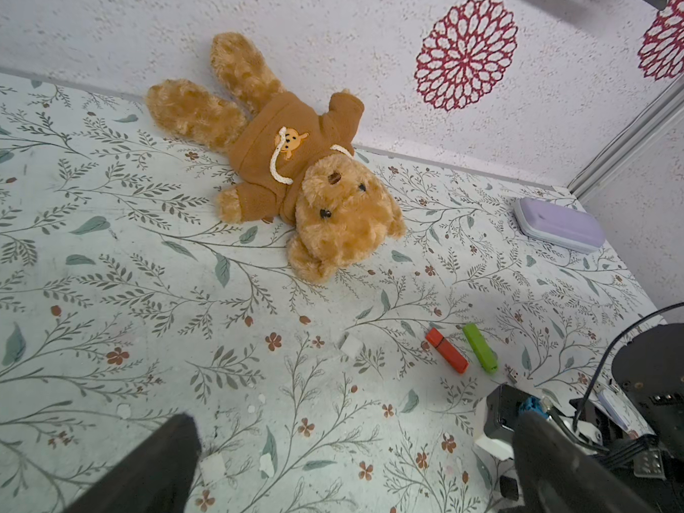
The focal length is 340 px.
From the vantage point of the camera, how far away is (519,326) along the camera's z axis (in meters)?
0.457

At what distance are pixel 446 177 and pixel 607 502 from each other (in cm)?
59.7

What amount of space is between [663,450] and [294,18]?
557 mm

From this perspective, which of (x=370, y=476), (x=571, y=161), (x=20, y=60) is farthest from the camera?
(x=571, y=161)

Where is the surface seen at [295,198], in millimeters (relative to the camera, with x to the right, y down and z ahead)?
(-52, -63, 390)

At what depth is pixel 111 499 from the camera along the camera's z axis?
0.228ft

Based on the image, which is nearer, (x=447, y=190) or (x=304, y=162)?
(x=304, y=162)

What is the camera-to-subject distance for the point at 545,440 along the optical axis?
7.9 cm

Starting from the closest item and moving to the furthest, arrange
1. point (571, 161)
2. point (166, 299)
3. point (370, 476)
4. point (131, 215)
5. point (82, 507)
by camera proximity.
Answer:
point (82, 507), point (370, 476), point (166, 299), point (131, 215), point (571, 161)

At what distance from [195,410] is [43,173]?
28.9 centimetres

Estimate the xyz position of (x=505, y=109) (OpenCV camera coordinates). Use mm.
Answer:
(310, -263, 609)

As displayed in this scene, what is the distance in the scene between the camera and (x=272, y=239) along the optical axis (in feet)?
1.366

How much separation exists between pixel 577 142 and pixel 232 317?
771 mm

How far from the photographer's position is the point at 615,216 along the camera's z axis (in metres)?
0.757

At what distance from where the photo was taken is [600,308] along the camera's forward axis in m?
0.544

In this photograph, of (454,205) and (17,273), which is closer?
(17,273)

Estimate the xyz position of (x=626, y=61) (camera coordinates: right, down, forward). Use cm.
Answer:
(51.8, -33.3, 56.5)

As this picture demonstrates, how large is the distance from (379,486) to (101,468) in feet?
0.696

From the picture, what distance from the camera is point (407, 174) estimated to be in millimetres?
575

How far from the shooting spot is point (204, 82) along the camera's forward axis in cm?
49.5

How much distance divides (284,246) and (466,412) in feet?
0.886

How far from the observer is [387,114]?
58.3 cm

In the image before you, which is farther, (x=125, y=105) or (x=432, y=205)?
(x=432, y=205)
